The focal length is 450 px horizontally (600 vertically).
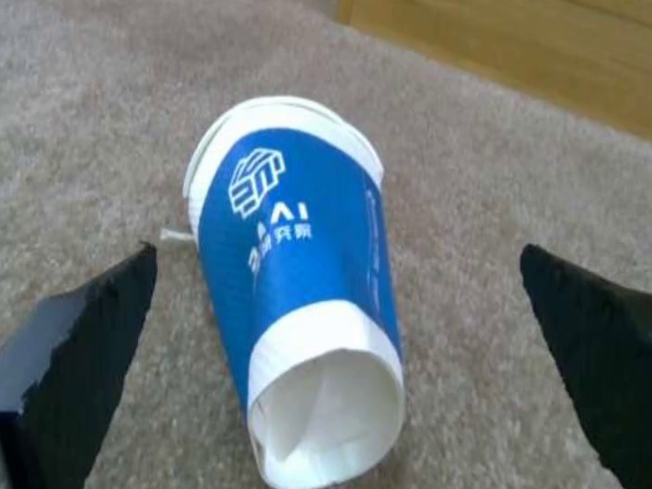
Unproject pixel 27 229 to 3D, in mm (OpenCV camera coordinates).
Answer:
(-155, -6, 223)

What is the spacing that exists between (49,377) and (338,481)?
113mm

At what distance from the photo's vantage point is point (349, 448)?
15.6 cm

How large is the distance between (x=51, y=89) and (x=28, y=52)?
2.15 inches

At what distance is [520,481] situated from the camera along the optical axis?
185 mm

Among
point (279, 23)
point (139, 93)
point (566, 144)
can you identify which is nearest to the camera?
point (139, 93)

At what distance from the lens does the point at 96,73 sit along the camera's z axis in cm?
33.7

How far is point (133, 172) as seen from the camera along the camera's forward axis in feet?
0.881

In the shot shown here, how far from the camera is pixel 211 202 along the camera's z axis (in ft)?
0.610

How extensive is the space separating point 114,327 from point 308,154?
109 millimetres

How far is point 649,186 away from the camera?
397 millimetres

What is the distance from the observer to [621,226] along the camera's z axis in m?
0.341

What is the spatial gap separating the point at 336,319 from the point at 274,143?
0.075 meters

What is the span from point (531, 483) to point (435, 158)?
20.6 centimetres

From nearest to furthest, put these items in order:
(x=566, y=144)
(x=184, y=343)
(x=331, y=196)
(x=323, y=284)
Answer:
1. (x=323, y=284)
2. (x=331, y=196)
3. (x=184, y=343)
4. (x=566, y=144)

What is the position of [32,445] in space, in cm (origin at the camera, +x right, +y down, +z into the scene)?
(-4.6, 2.4, 6.7)

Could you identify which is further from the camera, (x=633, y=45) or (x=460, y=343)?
(x=633, y=45)

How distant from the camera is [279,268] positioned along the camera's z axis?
14.9 centimetres

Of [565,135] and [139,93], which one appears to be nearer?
[139,93]

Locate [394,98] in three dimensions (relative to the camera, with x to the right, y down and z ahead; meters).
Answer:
(0.061, -0.098, 0.411)

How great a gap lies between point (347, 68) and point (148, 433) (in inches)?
13.15

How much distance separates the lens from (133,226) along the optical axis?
240 millimetres

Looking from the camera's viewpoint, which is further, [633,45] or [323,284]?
[633,45]
